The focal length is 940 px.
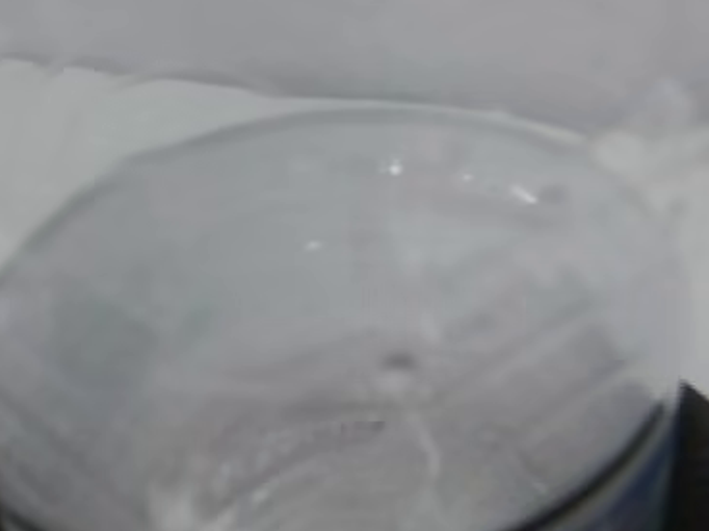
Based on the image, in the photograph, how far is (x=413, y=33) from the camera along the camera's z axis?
369 millimetres

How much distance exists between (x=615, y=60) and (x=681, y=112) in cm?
3.1

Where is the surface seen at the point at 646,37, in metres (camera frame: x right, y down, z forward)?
(0.105, -0.082, 0.339)

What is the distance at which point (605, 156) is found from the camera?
0.350m

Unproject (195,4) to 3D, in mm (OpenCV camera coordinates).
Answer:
(-67, -110, 393)

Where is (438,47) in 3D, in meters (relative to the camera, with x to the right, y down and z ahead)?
(0.033, -0.086, 0.368)

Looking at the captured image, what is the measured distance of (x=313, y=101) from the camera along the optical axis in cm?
39.8

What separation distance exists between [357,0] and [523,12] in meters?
0.065

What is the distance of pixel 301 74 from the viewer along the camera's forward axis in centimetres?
39.4

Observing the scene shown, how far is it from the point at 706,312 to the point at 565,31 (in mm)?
132

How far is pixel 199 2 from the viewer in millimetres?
392

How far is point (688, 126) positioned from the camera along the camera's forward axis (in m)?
0.351

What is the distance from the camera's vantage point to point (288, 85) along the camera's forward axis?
39.8 centimetres

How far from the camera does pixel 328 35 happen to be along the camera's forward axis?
1.249 ft

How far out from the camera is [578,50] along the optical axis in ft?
1.147
